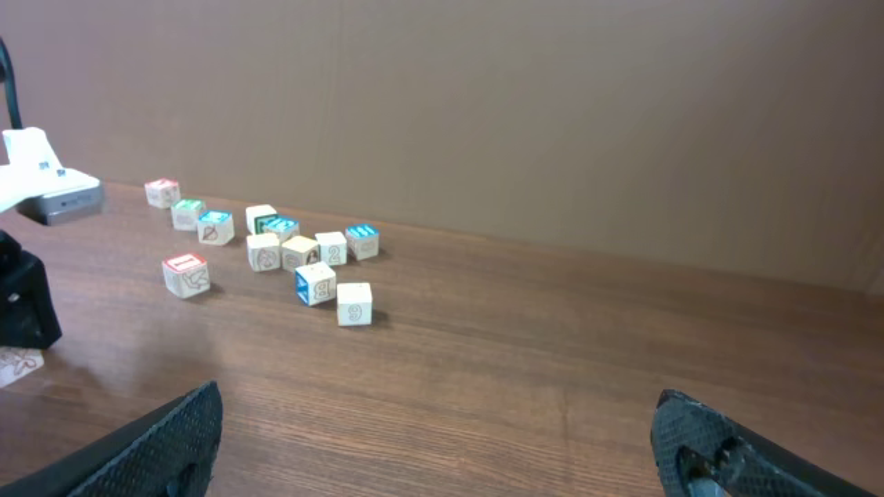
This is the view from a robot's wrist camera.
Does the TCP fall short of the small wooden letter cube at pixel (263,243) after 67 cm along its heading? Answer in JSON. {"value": false}
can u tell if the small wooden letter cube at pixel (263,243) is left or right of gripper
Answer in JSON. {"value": "left"}
